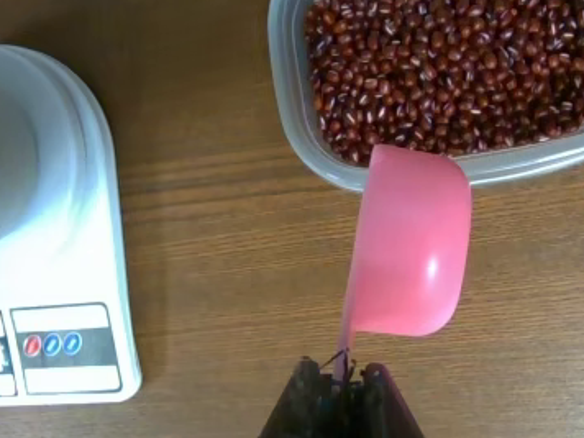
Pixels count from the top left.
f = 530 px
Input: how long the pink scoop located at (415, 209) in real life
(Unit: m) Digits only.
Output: 0.039
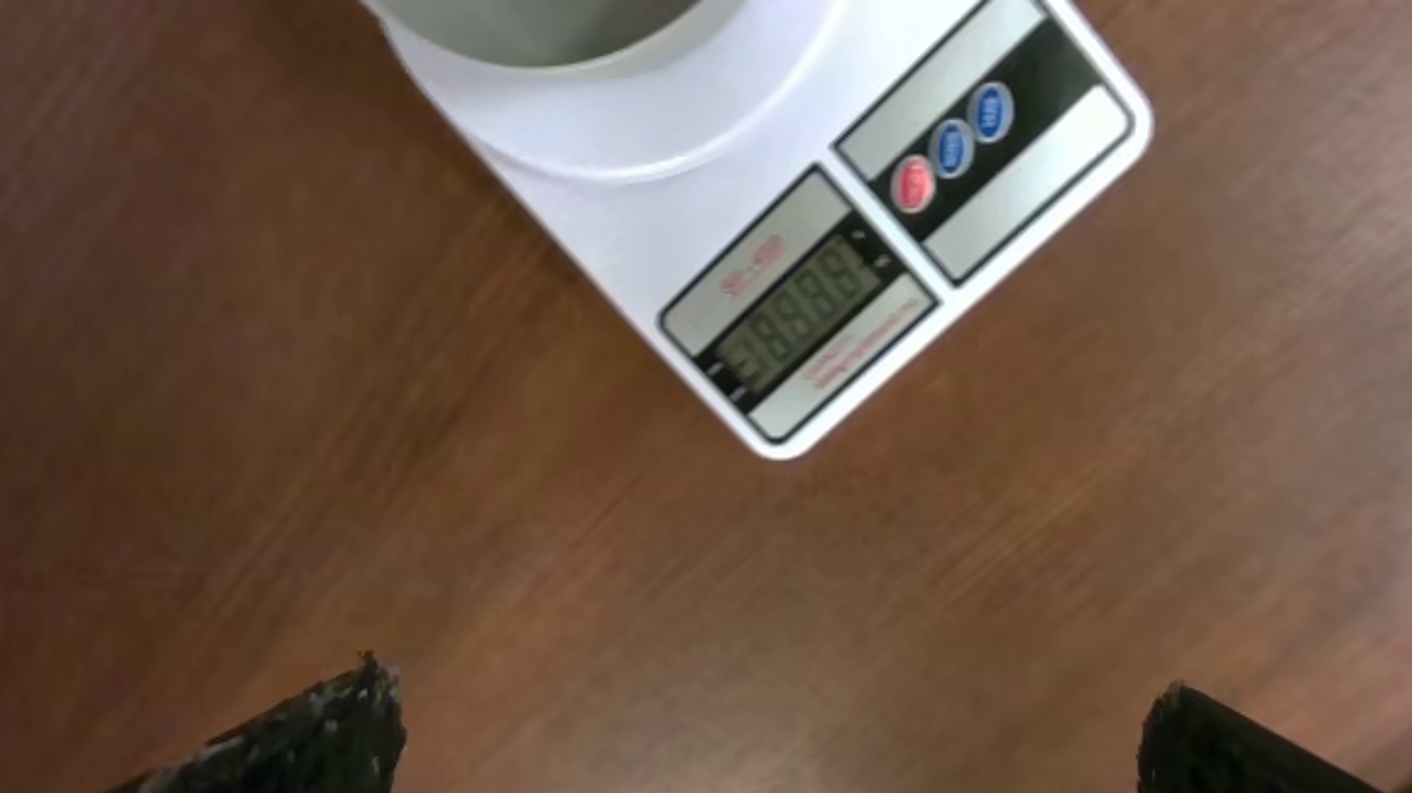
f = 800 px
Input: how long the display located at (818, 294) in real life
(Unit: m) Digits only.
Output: 0.051
